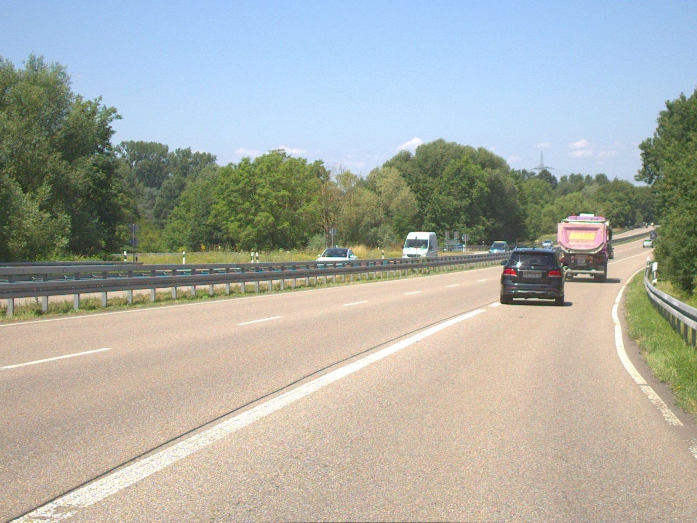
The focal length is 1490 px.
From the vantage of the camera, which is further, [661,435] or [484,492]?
[661,435]

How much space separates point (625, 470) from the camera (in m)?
10.4

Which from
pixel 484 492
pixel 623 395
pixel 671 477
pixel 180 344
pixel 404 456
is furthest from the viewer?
pixel 180 344

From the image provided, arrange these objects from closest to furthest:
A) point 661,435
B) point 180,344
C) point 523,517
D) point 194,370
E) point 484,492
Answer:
point 523,517
point 484,492
point 661,435
point 194,370
point 180,344

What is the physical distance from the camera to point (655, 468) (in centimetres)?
1062

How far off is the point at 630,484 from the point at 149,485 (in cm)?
316

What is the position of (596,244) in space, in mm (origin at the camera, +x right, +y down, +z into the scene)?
(12808, -868, 77097)

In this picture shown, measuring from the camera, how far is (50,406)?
13.4 meters

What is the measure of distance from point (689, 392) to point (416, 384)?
3140 mm

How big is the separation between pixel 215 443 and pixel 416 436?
173 cm

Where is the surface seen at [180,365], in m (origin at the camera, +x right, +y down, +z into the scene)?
(-2.05, 1.26, 18.26)

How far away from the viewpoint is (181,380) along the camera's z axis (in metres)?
16.3

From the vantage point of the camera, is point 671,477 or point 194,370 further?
point 194,370

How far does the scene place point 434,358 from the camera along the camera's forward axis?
2081 centimetres

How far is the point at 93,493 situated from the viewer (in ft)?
29.0

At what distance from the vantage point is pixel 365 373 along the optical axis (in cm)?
1766

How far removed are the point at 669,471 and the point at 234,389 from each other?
5.93m

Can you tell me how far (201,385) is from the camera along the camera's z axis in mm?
15744

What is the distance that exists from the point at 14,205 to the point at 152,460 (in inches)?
2536

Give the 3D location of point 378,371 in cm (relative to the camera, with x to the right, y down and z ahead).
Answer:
(37, 134, 1821)

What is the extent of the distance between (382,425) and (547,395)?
148 inches

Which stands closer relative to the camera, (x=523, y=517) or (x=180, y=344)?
(x=523, y=517)

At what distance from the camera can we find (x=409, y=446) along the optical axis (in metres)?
11.4
